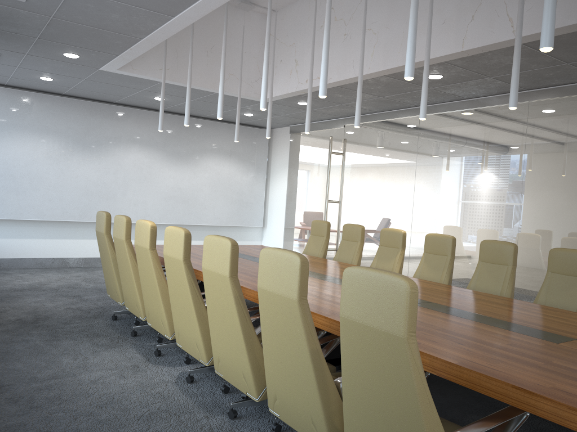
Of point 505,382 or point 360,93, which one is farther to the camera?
point 360,93

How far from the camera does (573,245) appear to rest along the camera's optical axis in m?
6.60

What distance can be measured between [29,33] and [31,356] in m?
3.82

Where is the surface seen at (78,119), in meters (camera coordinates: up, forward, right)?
(1.95, 10.09, -4.25)

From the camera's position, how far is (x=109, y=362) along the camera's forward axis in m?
4.87

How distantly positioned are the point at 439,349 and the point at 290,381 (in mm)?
900

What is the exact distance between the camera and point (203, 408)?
397 centimetres

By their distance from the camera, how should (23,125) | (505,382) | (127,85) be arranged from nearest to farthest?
(505,382) → (127,85) → (23,125)

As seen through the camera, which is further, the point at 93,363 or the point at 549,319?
the point at 93,363

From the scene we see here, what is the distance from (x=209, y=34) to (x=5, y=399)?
21.1ft

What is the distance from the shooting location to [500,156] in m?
7.51

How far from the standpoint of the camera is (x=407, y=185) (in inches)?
354

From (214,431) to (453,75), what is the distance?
17.4 ft

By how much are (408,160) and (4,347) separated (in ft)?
22.3

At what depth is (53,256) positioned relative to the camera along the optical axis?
33.4 feet

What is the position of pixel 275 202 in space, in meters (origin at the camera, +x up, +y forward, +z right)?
(0.35, 12.56, -0.32)

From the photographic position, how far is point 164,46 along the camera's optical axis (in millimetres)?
7963

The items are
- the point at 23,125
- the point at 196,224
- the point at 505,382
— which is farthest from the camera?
the point at 196,224

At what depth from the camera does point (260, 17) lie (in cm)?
892

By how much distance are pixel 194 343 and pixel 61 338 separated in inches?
83.4

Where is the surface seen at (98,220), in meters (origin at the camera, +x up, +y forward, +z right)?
(-0.05, 6.26, -2.38)

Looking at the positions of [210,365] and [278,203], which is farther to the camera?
[278,203]

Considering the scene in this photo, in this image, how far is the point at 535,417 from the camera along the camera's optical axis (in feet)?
13.9
